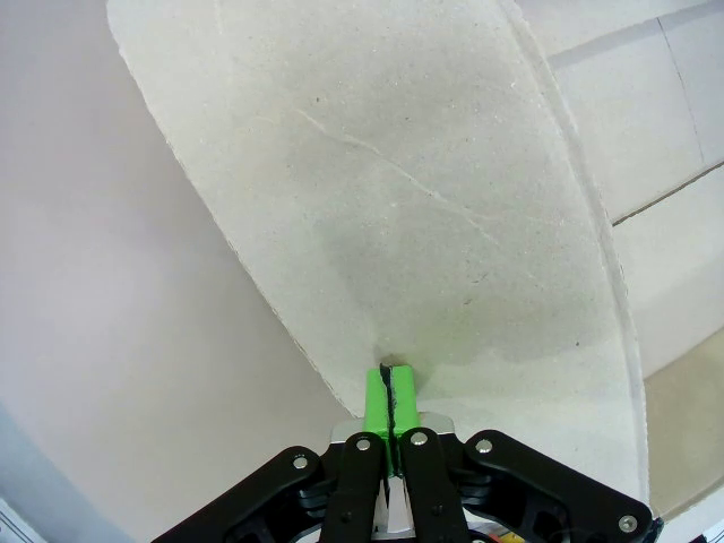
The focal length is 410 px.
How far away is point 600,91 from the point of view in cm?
16.8

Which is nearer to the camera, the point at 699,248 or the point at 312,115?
the point at 312,115

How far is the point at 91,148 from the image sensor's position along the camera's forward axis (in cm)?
19.2

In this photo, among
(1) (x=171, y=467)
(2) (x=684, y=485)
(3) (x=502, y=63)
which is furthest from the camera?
(1) (x=171, y=467)

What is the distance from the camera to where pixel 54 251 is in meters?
0.217

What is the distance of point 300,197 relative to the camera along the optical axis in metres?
0.116

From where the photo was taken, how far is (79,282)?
0.738 ft

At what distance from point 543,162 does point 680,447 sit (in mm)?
210

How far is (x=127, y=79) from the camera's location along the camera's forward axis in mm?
177

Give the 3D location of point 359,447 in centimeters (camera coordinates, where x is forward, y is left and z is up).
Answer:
(9.6, 0.0, -4.3)

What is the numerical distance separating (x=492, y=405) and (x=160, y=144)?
199 mm

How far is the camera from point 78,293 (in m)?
0.228

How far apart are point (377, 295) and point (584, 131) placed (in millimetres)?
144

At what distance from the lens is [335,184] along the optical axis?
112mm

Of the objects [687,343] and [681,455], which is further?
[687,343]

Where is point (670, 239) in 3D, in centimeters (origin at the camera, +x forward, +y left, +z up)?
(19.4, -18.5, 2.2)

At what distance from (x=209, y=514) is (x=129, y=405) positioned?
0.239m

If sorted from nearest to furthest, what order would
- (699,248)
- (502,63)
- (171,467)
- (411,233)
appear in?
(502,63), (411,233), (699,248), (171,467)

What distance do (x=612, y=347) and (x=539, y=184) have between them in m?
0.063

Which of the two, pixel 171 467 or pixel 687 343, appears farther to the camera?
pixel 171 467

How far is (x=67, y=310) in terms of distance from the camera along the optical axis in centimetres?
23.4

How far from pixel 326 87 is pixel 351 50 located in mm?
12

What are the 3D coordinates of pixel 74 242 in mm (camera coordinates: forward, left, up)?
(214, 180, 21)
